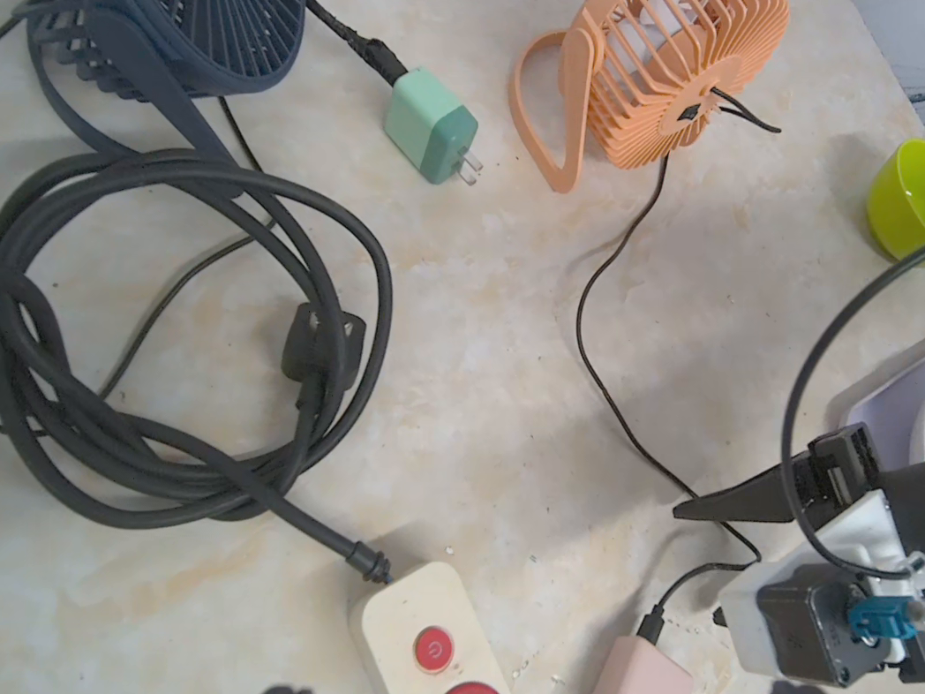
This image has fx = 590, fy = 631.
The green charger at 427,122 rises 0.041 meters from the table.
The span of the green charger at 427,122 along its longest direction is 0.071 meters.
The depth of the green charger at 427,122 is 0.322 meters.
